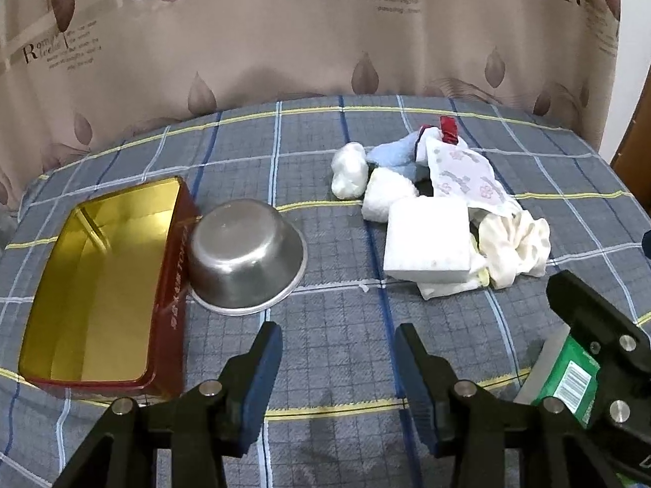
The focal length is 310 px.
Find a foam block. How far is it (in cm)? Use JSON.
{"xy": [427, 247], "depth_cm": 23.5}
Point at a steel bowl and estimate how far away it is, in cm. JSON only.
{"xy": [246, 259], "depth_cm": 24.3}
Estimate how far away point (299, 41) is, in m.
0.404
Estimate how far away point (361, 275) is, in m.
0.275
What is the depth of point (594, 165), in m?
0.413
